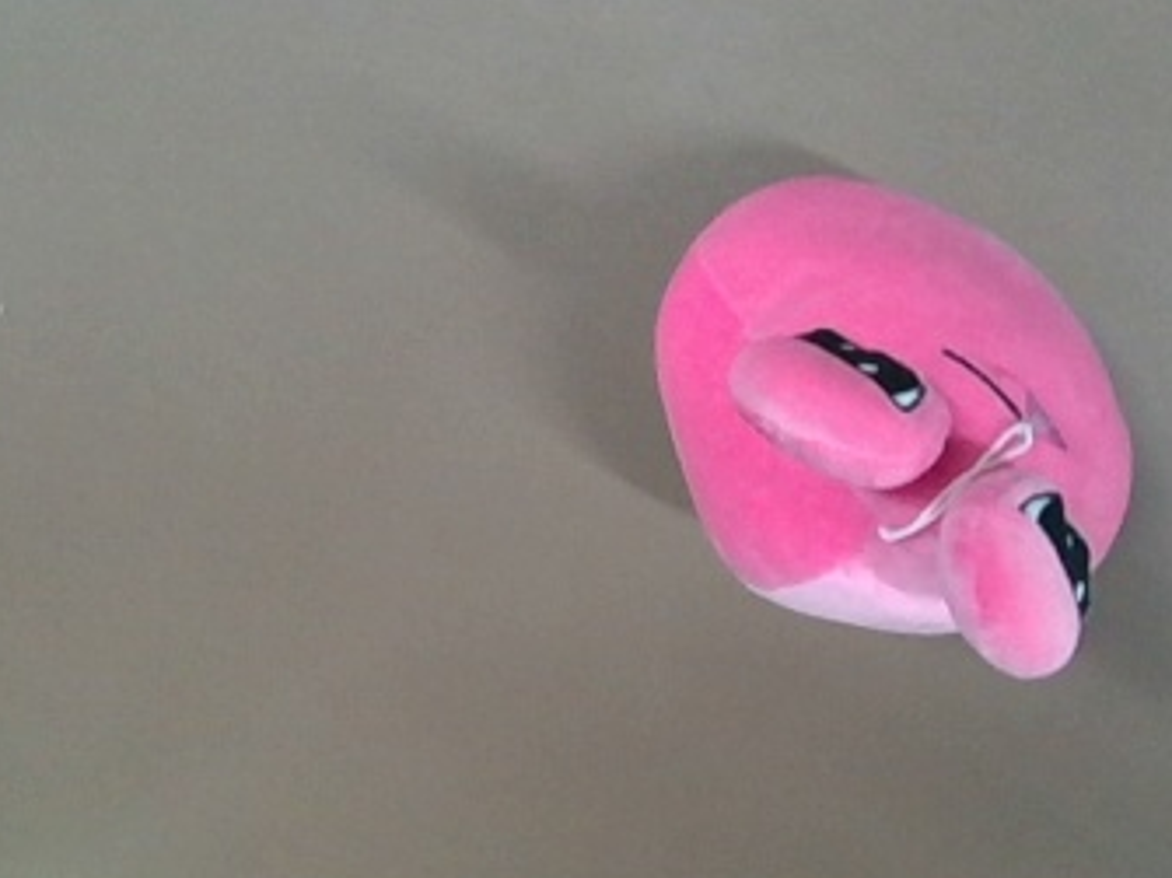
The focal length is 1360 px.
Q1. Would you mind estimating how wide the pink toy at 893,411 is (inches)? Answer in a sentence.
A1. To fit around the pink toy at 893,411, the fingers should spread 6.7 inches.

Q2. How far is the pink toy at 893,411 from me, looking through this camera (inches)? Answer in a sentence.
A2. Looking through the camera, the pink toy at 893,411 is about 14.5 inches away.

